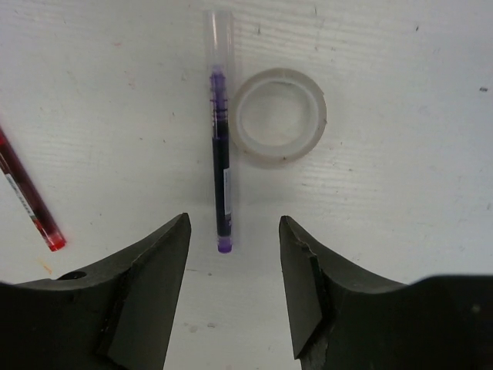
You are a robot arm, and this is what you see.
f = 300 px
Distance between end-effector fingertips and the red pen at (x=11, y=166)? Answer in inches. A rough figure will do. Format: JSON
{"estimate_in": 6}

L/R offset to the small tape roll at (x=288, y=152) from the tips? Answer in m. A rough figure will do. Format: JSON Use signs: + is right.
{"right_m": 0.03}

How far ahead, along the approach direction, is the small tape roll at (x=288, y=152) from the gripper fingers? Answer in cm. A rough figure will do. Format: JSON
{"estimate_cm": 5}

